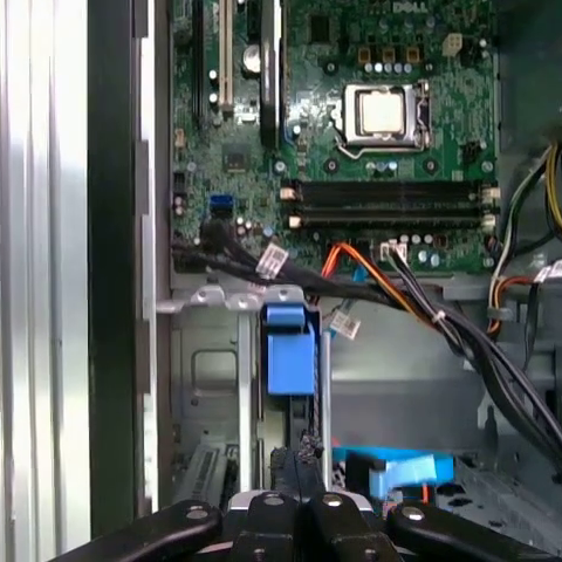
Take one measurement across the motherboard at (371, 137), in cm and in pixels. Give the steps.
Actual size ~ 24.5 cm
Edges: (172, 137), (497, 137)
Size in the image = 497 - 172 = 325 px
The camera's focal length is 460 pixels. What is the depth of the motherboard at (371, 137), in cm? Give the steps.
Depth = focal length * actual size / size in the image = 460 * 24.5 / 325 = 34.7 cm
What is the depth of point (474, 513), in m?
0.28
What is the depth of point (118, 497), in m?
0.19
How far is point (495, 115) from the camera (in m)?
0.35
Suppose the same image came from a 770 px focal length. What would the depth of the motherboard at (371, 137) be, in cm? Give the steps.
Depth = focal length * actual size / size in the image = 770 * 24.5 / 325 = 58.0 cm
